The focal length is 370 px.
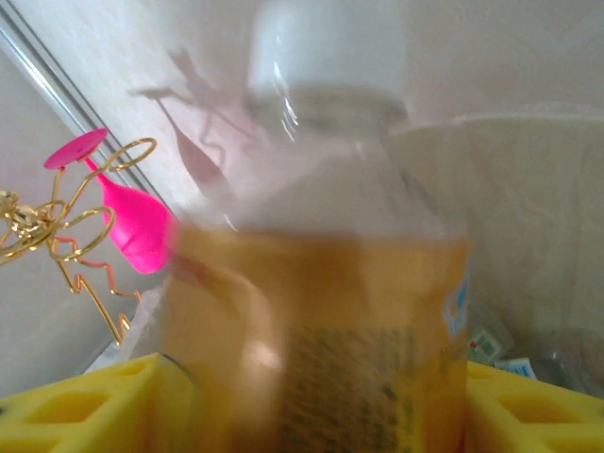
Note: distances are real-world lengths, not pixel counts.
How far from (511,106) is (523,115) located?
48 mm

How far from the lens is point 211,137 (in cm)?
44.1

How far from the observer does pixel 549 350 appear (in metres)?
0.262

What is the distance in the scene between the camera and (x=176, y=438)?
0.227 ft

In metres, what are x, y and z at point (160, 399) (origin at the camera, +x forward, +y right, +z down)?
(0.077, -0.029, 0.035)

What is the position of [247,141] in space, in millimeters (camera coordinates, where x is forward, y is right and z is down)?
(405, -59, -97)

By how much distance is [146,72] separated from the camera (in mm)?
416

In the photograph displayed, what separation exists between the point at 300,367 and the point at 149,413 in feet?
0.125

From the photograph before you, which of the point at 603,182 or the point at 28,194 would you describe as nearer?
the point at 603,182

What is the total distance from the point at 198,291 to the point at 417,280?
0.040 meters

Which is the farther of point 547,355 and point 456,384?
point 547,355

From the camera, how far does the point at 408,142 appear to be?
0.215 meters

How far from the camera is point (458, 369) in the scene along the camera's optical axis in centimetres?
6.9

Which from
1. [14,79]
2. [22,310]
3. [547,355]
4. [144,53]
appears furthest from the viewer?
[22,310]

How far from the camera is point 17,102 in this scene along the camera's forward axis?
53.2 centimetres

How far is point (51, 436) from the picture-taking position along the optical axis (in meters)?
0.057

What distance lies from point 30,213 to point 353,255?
351mm

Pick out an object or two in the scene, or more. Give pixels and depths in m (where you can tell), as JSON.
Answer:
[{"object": "pink-and-gold wire ornament", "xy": [105, 213]}, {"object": "orange-labelled bottle", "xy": [321, 282], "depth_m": 0.062}]
